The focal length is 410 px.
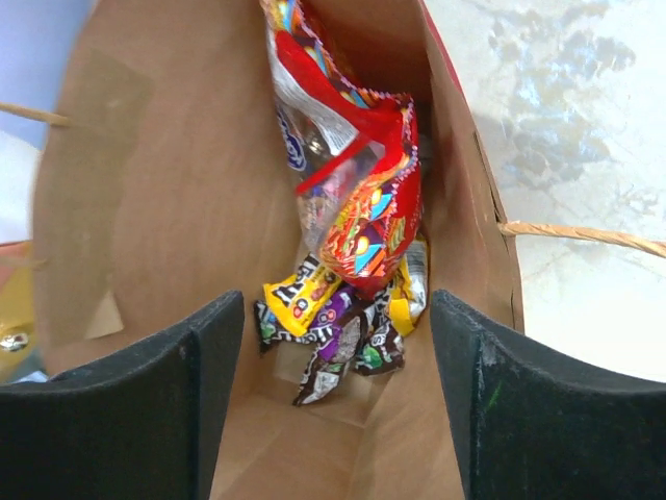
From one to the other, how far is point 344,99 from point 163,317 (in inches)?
7.26

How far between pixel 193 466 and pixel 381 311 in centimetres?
29.3

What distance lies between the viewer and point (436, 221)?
35.5 cm

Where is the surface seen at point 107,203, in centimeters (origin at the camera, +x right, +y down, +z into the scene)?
(-13.1, -2.9, 22.9)

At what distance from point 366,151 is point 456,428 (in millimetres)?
192

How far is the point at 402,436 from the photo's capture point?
0.278 metres

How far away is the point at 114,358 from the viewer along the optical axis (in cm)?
8.6

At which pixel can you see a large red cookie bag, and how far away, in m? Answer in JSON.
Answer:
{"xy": [369, 225], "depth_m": 0.194}

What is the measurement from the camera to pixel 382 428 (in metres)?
0.319

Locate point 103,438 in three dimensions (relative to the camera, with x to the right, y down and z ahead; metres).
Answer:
(-0.036, 0.028, 0.062)

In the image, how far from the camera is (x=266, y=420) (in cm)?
32.5

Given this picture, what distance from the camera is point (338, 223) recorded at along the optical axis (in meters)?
0.219

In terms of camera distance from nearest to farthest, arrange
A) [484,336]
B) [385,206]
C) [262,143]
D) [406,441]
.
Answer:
1. [484,336]
2. [385,206]
3. [406,441]
4. [262,143]

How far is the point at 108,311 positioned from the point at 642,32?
1.549 feet

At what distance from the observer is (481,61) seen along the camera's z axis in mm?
388

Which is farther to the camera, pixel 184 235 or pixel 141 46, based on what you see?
pixel 184 235

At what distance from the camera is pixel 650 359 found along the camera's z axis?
0.357m

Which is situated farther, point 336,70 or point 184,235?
point 184,235
